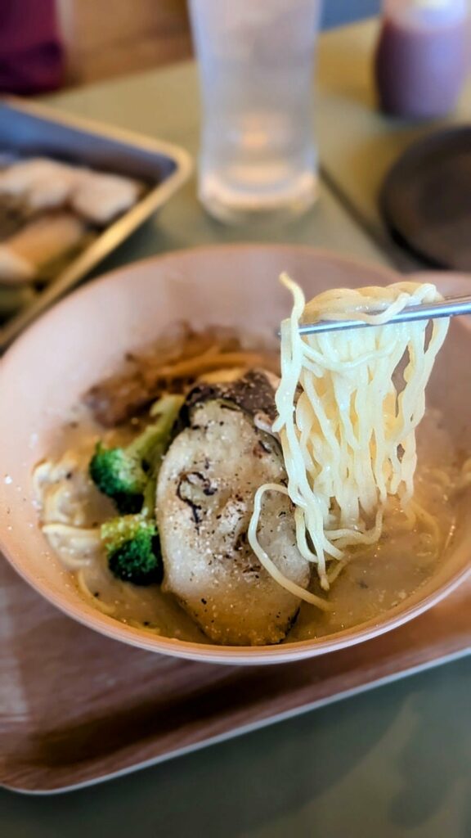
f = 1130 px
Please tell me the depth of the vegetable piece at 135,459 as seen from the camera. approximately 463 millimetres
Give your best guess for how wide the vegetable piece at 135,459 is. approximately 27 millimetres
